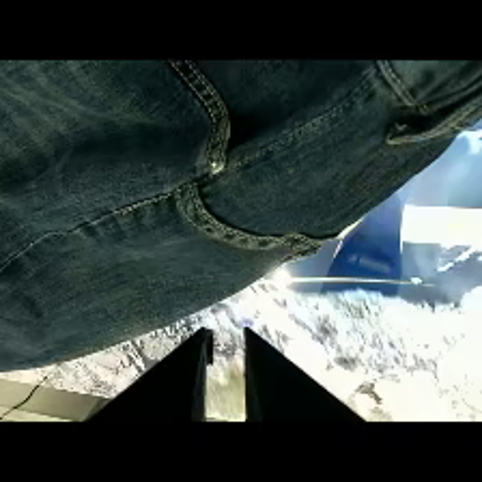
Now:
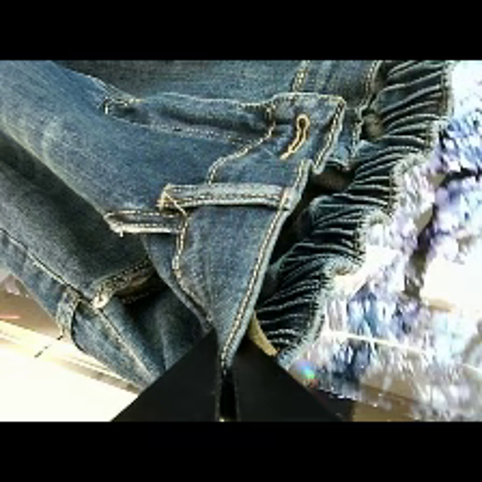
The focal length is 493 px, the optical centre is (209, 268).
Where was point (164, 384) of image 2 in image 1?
on the gripper
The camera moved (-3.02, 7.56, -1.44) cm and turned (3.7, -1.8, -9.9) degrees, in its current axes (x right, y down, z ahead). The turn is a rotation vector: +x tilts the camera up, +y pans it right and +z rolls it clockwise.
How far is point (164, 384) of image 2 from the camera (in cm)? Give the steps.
Match in image 1: it moves with the camera, so can't triangulate
Estimated depth ~ 12.0 cm
